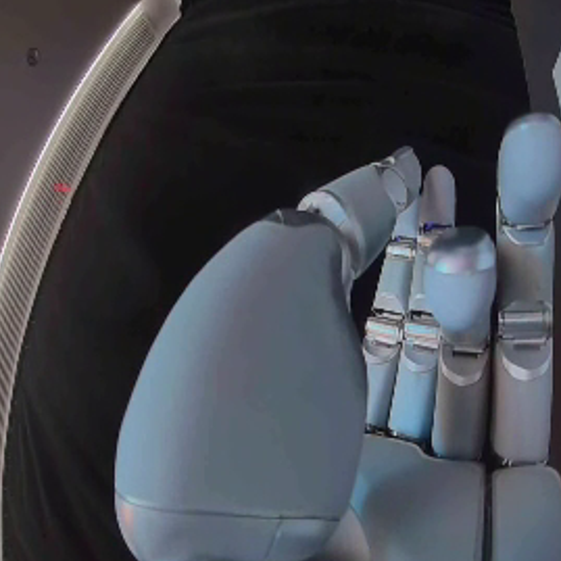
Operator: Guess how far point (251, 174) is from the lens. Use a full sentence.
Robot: In camera coordinates, point (251, 174) has a depth of 28.8 inches.
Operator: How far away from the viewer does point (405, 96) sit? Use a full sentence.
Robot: From the viewpoint of this photo, point (405, 96) is 25.5 inches away.
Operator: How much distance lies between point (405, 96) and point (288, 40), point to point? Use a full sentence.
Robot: The estimated distance from point (288, 40) to point (405, 96) is 18.1 inches.
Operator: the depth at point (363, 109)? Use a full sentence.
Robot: Looking through the camera, point (363, 109) is about 26.7 inches away.
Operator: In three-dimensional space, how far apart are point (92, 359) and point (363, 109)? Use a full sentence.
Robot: The distance separating point (92, 359) and point (363, 109) is roughly 38.1 inches.
